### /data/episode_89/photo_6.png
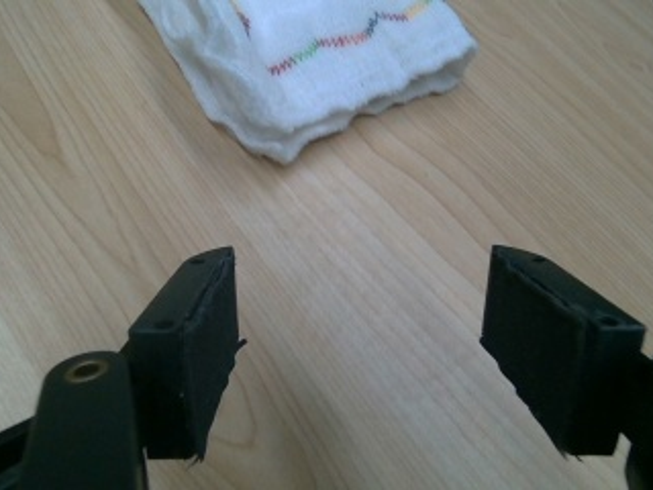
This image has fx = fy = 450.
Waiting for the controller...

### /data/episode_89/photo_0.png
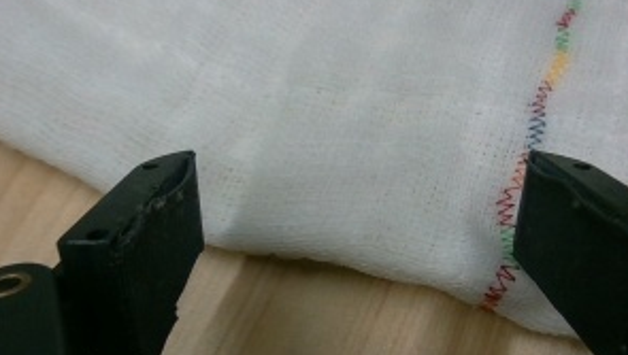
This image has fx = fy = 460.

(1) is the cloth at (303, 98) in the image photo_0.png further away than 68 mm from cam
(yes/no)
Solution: yes
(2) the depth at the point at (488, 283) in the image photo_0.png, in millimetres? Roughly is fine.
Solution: 112 mm
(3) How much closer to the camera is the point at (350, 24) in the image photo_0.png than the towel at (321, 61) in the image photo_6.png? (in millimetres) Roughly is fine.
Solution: 32 mm
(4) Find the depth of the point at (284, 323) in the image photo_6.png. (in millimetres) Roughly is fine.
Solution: 152 mm
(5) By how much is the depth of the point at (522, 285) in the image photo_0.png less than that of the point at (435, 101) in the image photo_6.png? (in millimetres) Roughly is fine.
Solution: 104 mm
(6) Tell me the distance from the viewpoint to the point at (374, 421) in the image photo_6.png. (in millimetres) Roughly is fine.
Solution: 145 mm
